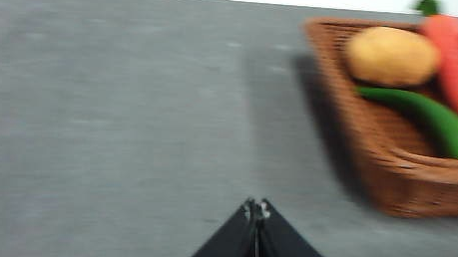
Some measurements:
Q1. To approach the yellow-orange oval fruit at (391, 55), should a gripper at the image's centre head left or right in the picture?
A1. right

Q2. If you faced the camera, which of your ears, right or left, would be farther from the yellow-orange oval fruit at (391, 55)?
A2. right

Q3. When listing objects in order starting from the image's right edge, does the pepper at (435, 119) come after or before the gripper?
A3. before

